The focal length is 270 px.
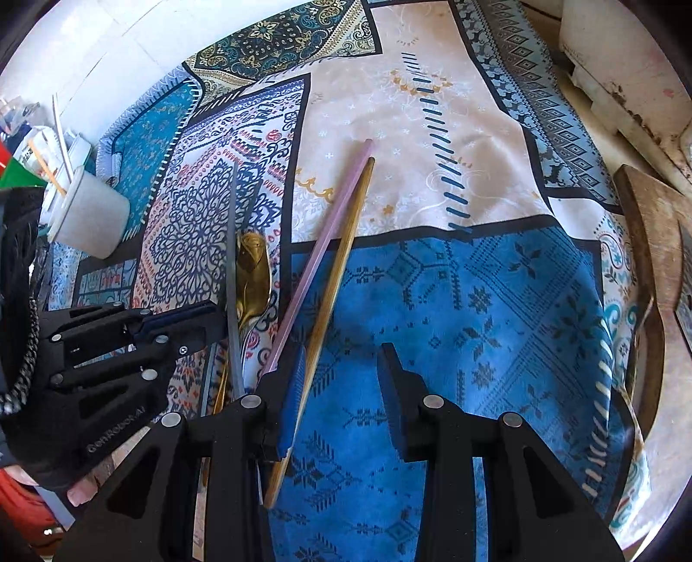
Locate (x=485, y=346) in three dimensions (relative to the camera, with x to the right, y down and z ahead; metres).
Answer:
(0.072, 0.030, 0.114)

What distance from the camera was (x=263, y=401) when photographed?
0.077m

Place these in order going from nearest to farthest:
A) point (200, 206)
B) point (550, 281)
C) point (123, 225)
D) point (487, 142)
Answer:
1. point (550, 281)
2. point (487, 142)
3. point (200, 206)
4. point (123, 225)

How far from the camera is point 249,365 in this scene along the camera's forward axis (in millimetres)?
148

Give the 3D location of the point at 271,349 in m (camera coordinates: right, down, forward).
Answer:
(-0.038, 0.036, 0.145)

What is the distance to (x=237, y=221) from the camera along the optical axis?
0.566 feet

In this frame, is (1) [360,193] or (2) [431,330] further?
(1) [360,193]

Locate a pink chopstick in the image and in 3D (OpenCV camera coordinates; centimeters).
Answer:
(320, 247), at (-1.0, -2.2, 15.0)

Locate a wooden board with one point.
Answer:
(649,277)

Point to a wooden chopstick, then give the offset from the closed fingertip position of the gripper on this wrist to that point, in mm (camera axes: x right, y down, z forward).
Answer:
[342,268], offset (1, -46, 16)

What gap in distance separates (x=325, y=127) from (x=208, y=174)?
11.3 cm

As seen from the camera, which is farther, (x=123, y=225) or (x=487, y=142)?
(x=123, y=225)

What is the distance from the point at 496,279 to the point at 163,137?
401 millimetres

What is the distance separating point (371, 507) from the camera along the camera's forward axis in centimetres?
10.8

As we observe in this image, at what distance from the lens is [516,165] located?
0.126 metres

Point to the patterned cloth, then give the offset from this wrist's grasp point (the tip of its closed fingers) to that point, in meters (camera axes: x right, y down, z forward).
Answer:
[454, 298], offset (0.057, -0.030, -0.006)

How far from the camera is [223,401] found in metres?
0.147

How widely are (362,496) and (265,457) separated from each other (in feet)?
0.278

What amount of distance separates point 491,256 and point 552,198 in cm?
6.3

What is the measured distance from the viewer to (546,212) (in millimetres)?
108

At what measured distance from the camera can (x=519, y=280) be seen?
11.5 cm
